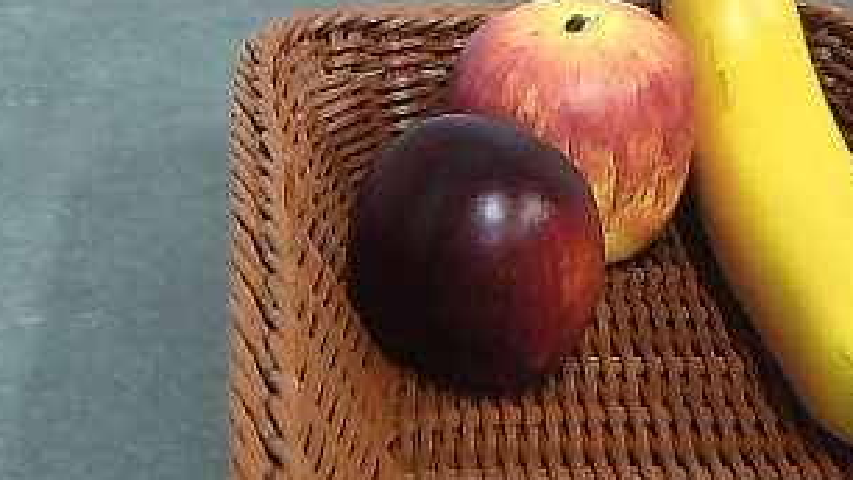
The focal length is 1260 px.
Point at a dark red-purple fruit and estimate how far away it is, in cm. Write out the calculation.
Position in the image: (475, 235)
Opposite edges: (357, 193), (591, 310)
Span in the image = sqrt((591 - 357)^2 + (310 - 193)^2) = 262 px
True span ≈ 6.4 cm
Depth = focal length * true span / span in the image = 1260 * 6.4 / 262 = 30.8 cm
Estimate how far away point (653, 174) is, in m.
0.339
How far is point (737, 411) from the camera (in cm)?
31.4
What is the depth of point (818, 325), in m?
0.295
